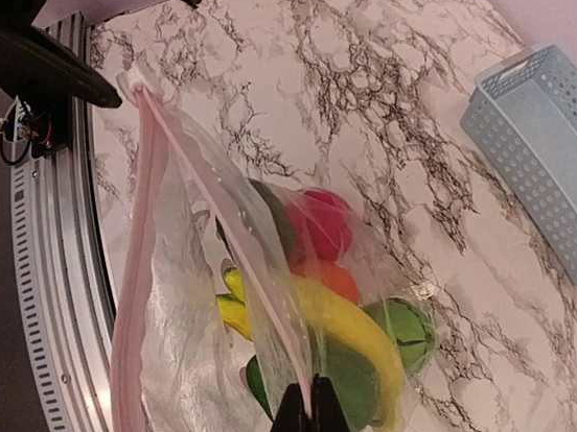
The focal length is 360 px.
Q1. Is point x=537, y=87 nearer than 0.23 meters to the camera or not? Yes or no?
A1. No

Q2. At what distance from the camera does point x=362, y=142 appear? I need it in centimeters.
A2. Roughly 42.0 centimeters

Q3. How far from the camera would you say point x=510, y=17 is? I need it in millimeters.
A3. Roughly 495 millimeters

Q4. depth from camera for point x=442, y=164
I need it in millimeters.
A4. Roughly 409 millimeters

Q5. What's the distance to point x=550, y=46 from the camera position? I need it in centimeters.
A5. Roughly 37.8 centimeters

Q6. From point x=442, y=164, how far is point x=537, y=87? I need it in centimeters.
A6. Roughly 24.9 centimeters

